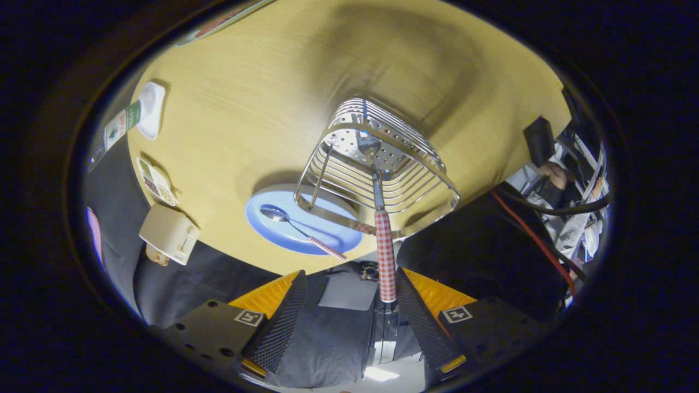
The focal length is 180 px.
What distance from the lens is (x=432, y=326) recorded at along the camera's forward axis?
0.060m

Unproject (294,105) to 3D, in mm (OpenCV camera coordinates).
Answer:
(-62, -118, 153)

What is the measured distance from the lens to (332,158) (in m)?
0.199

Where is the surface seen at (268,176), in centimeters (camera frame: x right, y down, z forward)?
(-12.1, -4.6, 23.4)

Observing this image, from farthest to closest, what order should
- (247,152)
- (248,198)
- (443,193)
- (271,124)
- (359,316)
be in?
1. (359,316)
2. (248,198)
3. (443,193)
4. (247,152)
5. (271,124)

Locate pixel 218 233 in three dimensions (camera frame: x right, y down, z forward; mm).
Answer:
(-405, 104, 419)

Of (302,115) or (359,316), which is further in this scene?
(359,316)

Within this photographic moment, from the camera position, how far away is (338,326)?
886mm

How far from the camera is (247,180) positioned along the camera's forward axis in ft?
0.795

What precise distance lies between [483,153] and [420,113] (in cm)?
10.0

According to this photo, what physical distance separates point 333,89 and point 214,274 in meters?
0.902

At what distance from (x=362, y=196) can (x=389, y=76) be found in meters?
0.174

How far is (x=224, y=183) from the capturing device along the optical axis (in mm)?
250

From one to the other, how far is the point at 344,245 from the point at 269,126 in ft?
0.855

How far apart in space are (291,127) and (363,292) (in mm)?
1006

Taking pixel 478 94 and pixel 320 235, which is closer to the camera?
pixel 478 94

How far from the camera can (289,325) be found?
0.080 m

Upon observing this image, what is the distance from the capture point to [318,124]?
0.171 metres

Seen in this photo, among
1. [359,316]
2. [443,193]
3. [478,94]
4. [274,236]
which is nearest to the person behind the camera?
[478,94]

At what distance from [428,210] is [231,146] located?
0.312 meters

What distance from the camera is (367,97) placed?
0.469 feet

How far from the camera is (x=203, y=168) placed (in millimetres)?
222

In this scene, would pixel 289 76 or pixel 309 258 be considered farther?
pixel 309 258
